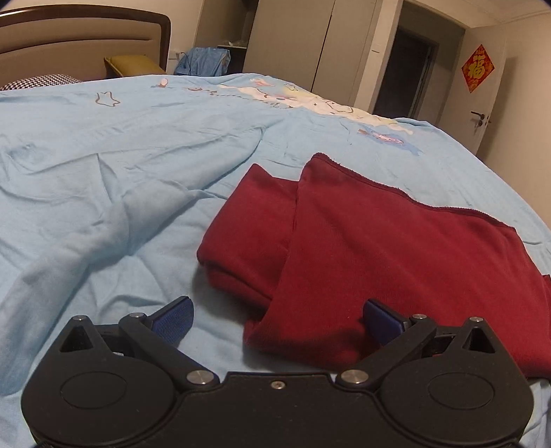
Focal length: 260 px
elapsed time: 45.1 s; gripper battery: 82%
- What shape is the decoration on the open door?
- It is a diamond, like a square standing on one corner.
- Checking: how far is the point at (221,142) from my camera right now? (Unit: meters)
- Roughly 0.359 m
- Could you figure out which of the point at (156,260) and the light blue bedspread at (117,171) is farther away?
- The light blue bedspread at (117,171)
- How far does the yellow pillow at (135,66) lie from the point of view of this shot? (Unit: meters)
- Roughly 1.291 m
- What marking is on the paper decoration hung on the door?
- A gold Chinese character
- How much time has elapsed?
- 45.1 s
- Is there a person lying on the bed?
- No, nobody is there
- From the camera, how far is the dark red garment at (397,248)? (Unit: meters)
- Roughly 0.229 m
